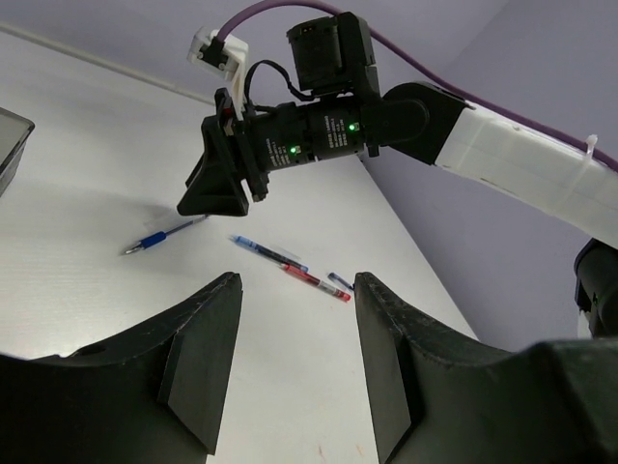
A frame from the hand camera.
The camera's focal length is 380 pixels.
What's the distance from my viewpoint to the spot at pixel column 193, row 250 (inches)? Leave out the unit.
16.9
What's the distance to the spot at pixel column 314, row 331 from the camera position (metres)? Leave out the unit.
0.472
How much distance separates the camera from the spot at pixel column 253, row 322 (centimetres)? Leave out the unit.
42.0
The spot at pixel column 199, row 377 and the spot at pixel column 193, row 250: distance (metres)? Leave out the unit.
0.349
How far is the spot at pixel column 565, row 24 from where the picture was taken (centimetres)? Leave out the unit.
73.1
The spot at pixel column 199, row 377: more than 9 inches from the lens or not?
no
